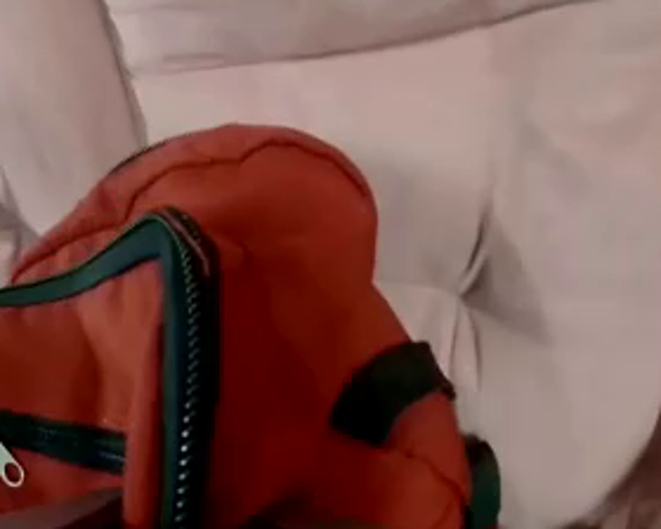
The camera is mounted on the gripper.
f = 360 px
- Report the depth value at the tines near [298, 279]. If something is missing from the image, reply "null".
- null
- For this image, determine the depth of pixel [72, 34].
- 19.4 cm
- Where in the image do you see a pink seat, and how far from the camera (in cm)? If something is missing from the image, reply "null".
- [470, 79], 17.8 cm
